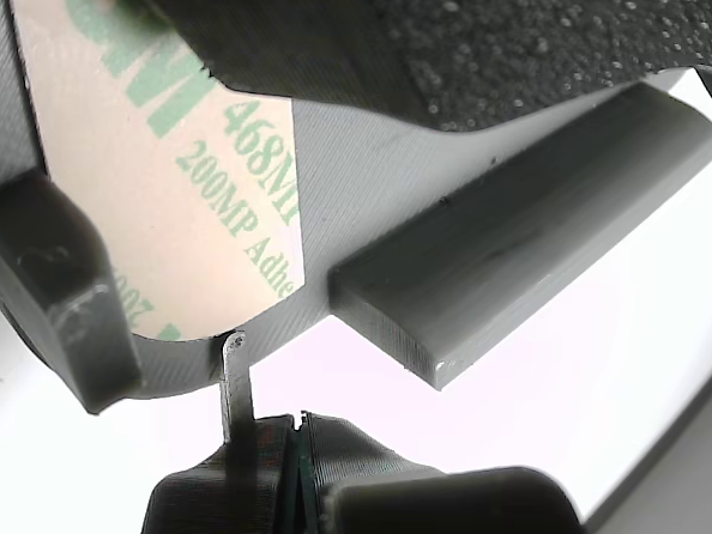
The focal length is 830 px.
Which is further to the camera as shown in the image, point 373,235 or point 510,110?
point 373,235

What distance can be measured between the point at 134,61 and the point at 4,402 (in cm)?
10.4

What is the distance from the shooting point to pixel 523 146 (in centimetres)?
13.9

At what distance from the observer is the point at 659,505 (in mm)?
662

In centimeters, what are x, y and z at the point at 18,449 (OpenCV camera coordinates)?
(-7.4, 4.0, 16.2)

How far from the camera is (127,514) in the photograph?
19.8 cm

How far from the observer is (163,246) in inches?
3.59

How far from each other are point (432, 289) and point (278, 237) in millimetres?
24

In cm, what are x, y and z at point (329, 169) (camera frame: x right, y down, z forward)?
(-0.3, -1.3, 10.7)

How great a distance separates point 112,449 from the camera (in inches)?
7.20

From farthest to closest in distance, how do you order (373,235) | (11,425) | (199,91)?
(11,425), (373,235), (199,91)

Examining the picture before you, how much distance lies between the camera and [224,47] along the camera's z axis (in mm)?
63

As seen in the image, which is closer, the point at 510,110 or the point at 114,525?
the point at 510,110

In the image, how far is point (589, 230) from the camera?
0.417 feet

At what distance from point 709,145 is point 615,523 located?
0.584 m

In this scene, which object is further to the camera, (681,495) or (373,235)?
(681,495)

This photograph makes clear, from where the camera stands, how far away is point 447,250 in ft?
0.396

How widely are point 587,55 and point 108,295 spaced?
42mm

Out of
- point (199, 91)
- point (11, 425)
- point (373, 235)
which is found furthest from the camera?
point (11, 425)

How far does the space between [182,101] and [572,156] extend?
0.079 metres

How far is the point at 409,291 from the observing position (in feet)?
0.375

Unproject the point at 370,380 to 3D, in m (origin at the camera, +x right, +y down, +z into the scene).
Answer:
(0.004, 0.034, 0.249)

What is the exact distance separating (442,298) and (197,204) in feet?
0.127
